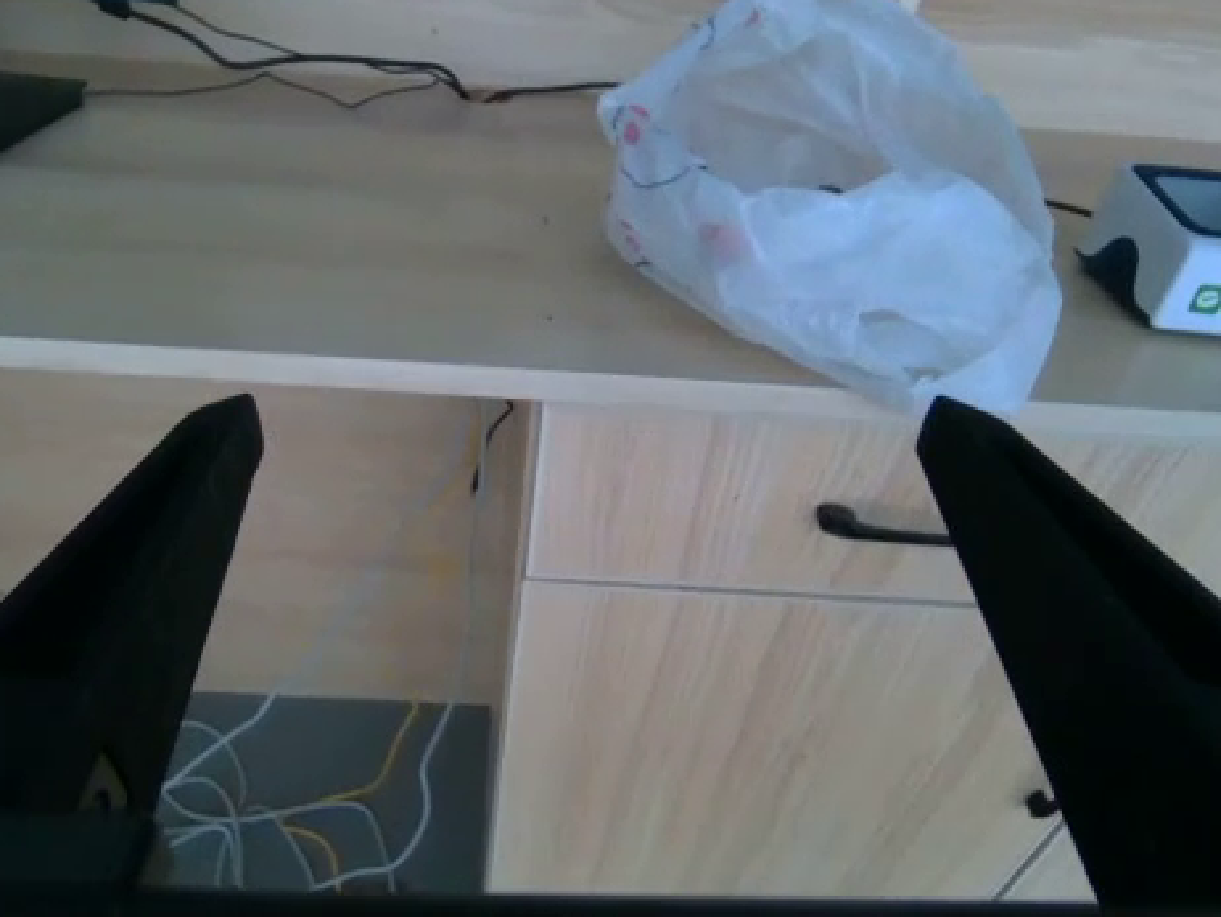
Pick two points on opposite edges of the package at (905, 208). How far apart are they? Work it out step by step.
True size ≈ 23.5 cm
Endpoints: (634, 81), (1055, 279)
Size in the image = sqrt((1055 - 634)^2 + (279 - 81)^2) = 465 px
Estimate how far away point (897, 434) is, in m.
0.467
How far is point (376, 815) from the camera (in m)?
1.242
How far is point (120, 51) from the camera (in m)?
0.783
